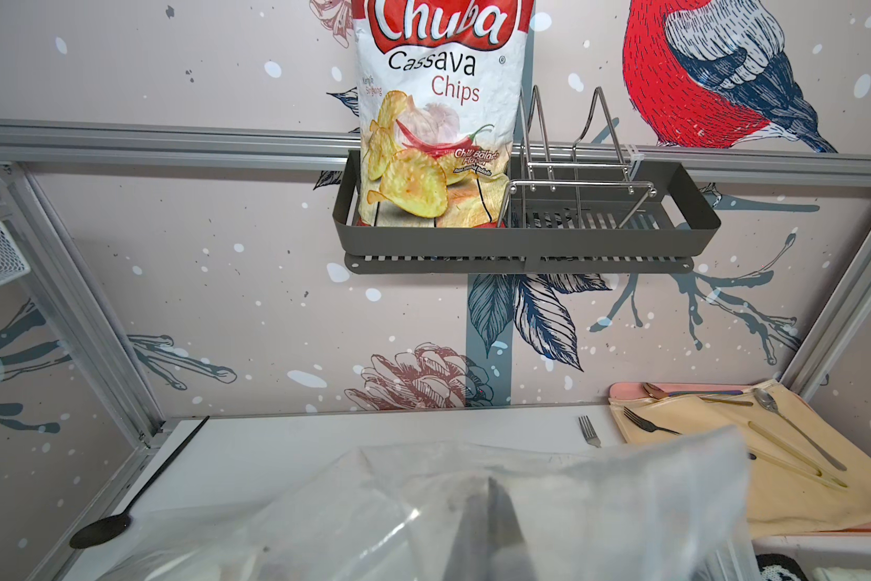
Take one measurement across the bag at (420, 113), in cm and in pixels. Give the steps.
Physical span ≈ 15.1 cm
Edges: (359, 113), (515, 113)
Span in pixels = 515 - 359 = 156 px
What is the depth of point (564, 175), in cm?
41.7
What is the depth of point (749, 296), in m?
0.644
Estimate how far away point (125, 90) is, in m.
0.401
